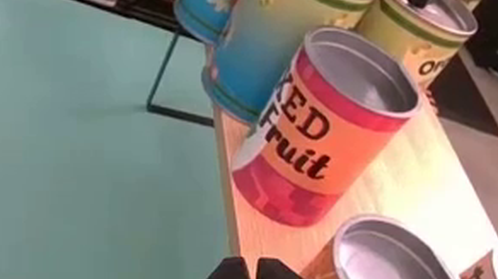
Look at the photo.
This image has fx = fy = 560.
Relative to the camera, the yellow-green labelled can at column 420, row 34 sits at a depth of 305 mm.
In the real scene, the yellow-green labelled can at column 420, row 34 and the reddish can at column 347, row 96 are separated by 98 mm, point to point.
From the image, the width of the reddish can at column 347, row 96 is estimated at 56 mm.
From the look of it, the reddish can at column 347, row 96 is 240 mm from the camera.
The longest side of the reddish can at column 347, row 96 is approximately 102 mm.
